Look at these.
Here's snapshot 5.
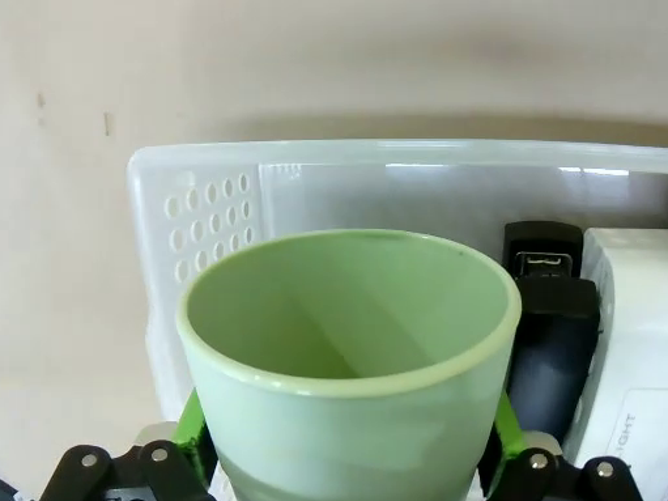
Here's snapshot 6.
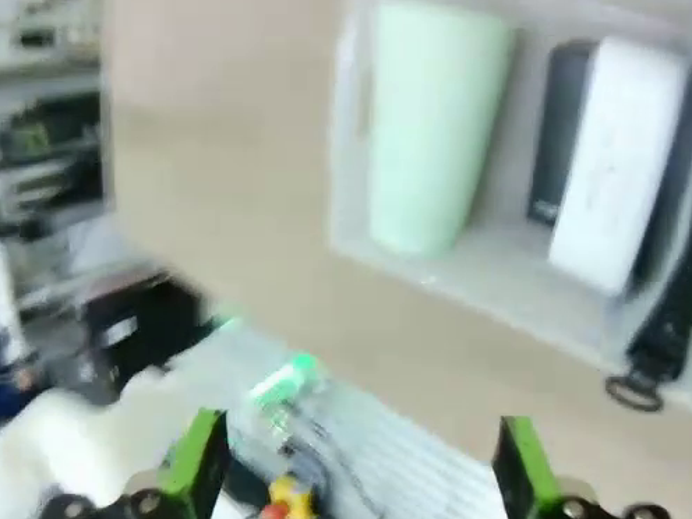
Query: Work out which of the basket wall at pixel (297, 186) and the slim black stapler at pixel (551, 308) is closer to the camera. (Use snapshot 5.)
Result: slim black stapler
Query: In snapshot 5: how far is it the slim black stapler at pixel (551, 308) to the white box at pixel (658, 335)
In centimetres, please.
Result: 3.6
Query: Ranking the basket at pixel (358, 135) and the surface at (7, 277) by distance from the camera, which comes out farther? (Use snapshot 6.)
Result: surface at (7, 277)
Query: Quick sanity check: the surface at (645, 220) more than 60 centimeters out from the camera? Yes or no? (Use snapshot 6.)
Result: No
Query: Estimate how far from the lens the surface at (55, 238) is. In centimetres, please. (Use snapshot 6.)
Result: 209.1
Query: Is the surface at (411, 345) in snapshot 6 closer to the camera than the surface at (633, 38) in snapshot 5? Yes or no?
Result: No
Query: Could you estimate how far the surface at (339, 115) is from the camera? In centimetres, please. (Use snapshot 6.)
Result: 33.0
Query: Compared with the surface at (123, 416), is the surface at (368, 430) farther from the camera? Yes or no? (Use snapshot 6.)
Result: Yes
